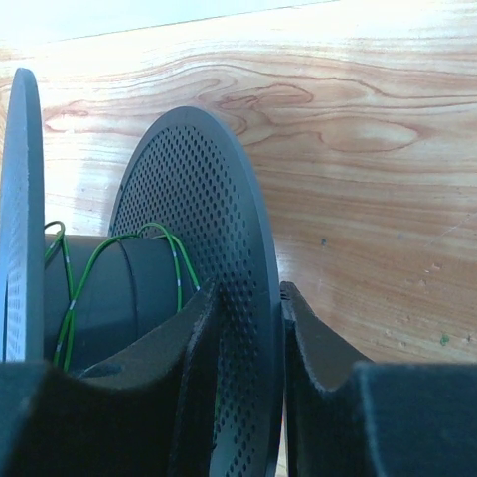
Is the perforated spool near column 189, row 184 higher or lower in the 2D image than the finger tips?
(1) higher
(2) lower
(1)
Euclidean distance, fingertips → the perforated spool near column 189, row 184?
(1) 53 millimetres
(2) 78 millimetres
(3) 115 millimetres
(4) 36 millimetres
(1)
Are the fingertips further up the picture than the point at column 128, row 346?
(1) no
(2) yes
(2)
